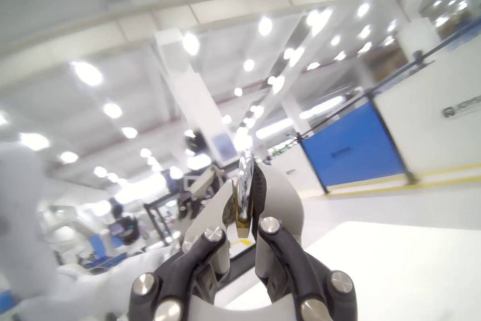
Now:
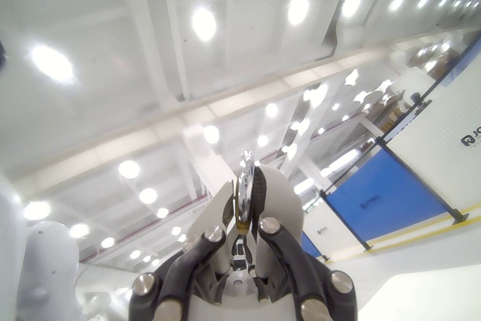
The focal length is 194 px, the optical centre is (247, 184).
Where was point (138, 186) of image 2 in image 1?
[102, 96]
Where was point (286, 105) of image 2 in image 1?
[283, 25]
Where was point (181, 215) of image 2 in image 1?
[152, 137]
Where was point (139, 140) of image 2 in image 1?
[101, 38]
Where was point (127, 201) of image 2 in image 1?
[89, 113]
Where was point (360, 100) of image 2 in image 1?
[362, 39]
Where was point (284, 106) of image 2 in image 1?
[280, 26]
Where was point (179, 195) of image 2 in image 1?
[149, 113]
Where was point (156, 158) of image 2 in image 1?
[121, 66]
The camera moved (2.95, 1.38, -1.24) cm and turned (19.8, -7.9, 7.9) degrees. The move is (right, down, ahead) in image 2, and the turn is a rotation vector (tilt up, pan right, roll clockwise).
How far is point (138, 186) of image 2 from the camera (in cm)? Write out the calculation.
In image 1: (102, 96)
Lens distortion: too large to triangulate
Estimated depth: about 370.8 cm
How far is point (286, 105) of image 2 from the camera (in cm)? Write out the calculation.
In image 1: (283, 25)
Lens distortion: too large to triangulate
Estimated depth: about 417.9 cm
